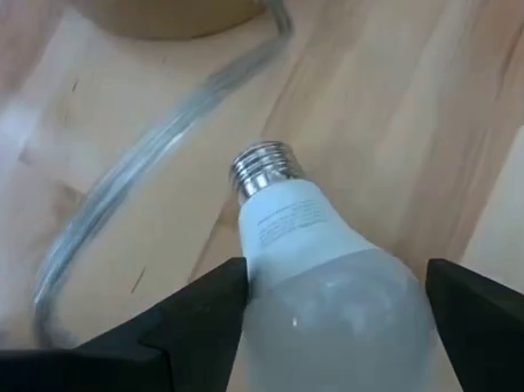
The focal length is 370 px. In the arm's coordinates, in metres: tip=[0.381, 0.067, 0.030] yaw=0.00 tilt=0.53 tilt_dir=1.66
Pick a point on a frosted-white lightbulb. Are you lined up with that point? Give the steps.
Frosted-white lightbulb: at (329, 304)
Going straight down, the gripper lands at: (339, 274)
Error right in the image ≈ -0.003 m
Error up in the image ≈ -0.007 m
Image right, in the arm's axes = (cos(yaw), sin(yaw)) = (cos(0.00), sin(0.00)) = (1.000, 0.000)
Image up, in the arm's axes = (-sin(yaw), cos(yaw)) = (0.000, 1.000)
Move = error right × image right + error up × image up = -0.003 × (1.000, 0.000) + (-0.007) × (0.000, 1.000) = (-0.003, -0.007) m
Target = tip + move = (0.381, 0.067) + (-0.003, -0.007) = (0.378, 0.060) m
Distance to move = √((-0.003)² + (-0.007)²) = 0.008 m
Lined up (within 0.02 m)? 0.008 < 0.02, so yes
